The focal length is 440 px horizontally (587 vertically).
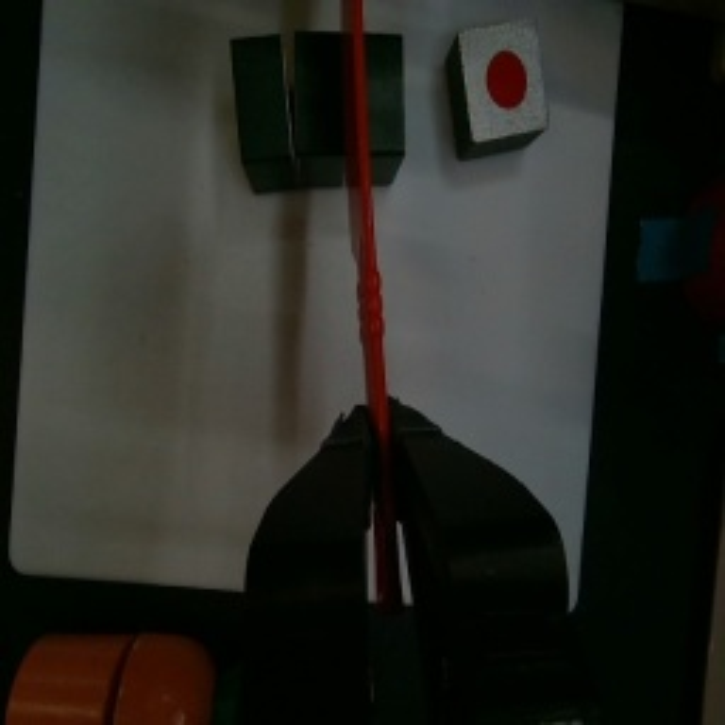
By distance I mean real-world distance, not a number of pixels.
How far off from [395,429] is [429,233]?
11.5cm

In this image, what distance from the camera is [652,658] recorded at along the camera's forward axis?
228mm

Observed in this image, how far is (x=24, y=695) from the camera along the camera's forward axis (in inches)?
6.96

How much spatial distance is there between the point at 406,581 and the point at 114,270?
0.17m

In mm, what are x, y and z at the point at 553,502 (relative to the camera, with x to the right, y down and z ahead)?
(94, 52, 220)

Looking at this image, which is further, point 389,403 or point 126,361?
point 126,361

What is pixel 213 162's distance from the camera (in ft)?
0.65

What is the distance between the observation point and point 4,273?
0.19 metres

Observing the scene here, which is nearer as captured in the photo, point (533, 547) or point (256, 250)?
point (533, 547)

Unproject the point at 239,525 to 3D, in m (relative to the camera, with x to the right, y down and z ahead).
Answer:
(-0.059, 0.056, 0.205)

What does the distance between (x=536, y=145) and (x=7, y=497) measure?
272 millimetres

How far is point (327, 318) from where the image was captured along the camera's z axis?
206 millimetres

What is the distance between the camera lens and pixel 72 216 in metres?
0.19

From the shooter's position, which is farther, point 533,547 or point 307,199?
point 307,199

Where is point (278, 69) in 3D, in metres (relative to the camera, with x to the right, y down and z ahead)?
(-0.033, -0.084, 0.168)

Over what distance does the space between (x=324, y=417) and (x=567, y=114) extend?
0.16 m

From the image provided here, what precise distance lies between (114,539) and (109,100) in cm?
14.7

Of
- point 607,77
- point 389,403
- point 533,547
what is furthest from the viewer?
point 607,77

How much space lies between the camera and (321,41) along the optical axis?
0.17 metres

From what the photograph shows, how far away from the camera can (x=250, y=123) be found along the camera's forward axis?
169 mm

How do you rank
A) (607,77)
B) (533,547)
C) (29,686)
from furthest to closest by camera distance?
1. (607,77)
2. (29,686)
3. (533,547)

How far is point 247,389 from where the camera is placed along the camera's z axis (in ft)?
0.67

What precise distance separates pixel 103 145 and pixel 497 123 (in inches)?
6.81
